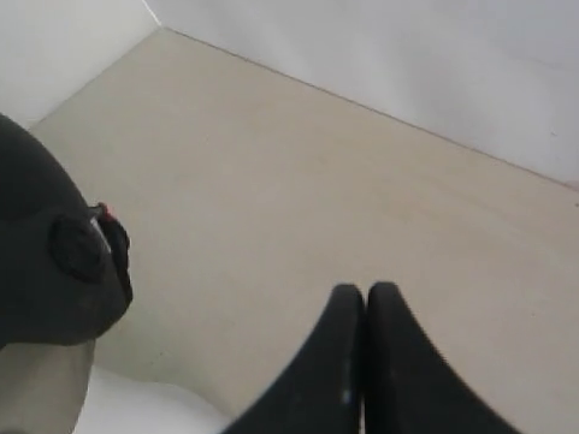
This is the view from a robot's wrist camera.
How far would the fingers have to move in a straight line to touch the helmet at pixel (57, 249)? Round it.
0.20 meters
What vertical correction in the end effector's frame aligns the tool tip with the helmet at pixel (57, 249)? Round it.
down 0.06 meters
